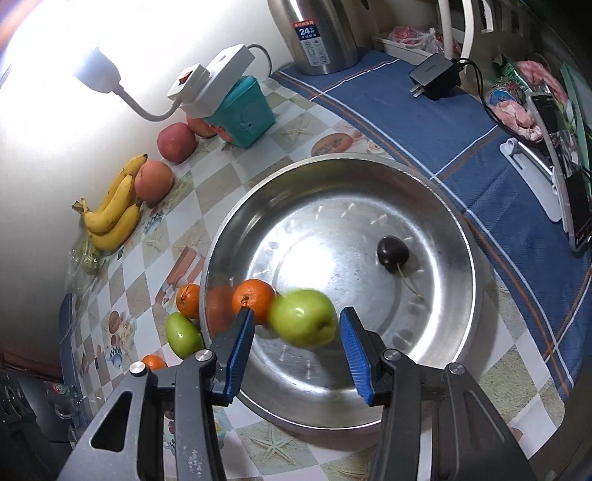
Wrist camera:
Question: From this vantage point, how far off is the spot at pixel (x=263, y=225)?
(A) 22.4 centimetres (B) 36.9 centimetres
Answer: A

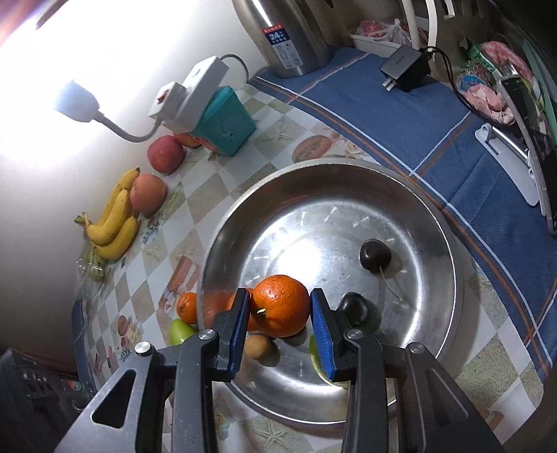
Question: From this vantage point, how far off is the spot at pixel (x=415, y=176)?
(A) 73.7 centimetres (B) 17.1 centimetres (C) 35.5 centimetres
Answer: B

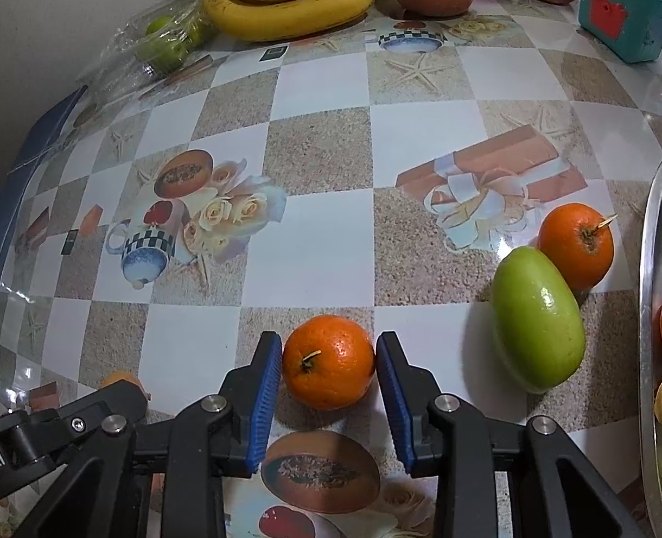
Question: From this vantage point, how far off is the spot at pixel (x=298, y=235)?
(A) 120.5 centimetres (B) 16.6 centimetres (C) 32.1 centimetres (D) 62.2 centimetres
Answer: B

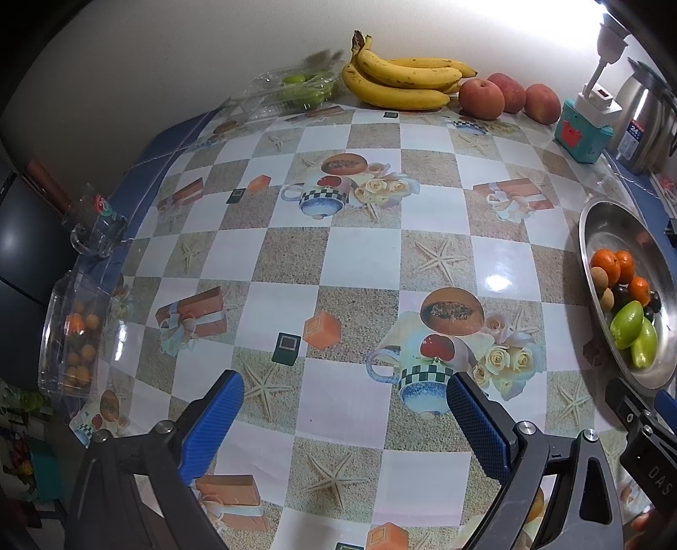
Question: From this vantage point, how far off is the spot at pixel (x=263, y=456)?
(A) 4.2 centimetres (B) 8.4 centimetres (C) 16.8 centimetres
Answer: C

